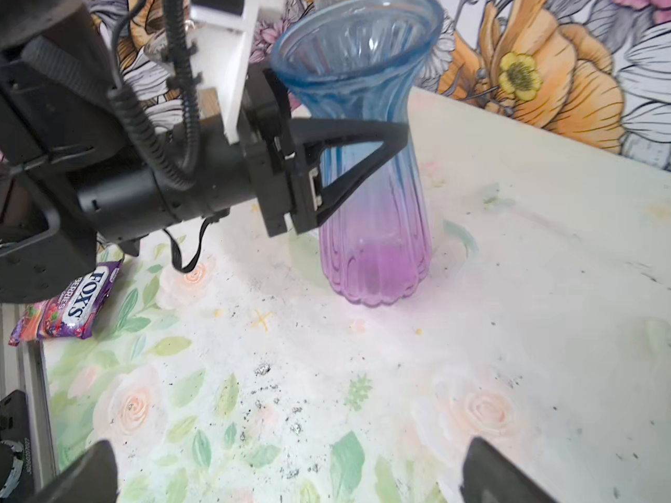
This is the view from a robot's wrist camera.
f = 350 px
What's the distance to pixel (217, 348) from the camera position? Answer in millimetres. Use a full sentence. Pixel (217, 348) is at a depth of 401 mm.
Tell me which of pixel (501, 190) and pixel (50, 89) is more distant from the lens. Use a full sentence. Between pixel (501, 190) and pixel (50, 89), the one lying at greater depth is pixel (501, 190).
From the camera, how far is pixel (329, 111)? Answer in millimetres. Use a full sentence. The camera depth at pixel (329, 111) is 217 mm.
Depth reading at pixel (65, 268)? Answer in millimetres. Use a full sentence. The camera sees pixel (65, 268) at a depth of 187 mm.
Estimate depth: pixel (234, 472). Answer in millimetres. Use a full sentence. Along the camera's viewing axis, pixel (234, 472) is 321 mm out.
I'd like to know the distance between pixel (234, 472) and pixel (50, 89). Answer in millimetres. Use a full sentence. A string stretched from pixel (234, 472) to pixel (50, 89) would measure 322 mm.
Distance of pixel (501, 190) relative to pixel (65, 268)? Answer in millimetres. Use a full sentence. From pixel (65, 268) to pixel (501, 190) it is 454 mm.
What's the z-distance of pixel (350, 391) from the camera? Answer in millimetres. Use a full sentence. The camera sees pixel (350, 391) at a depth of 347 mm.
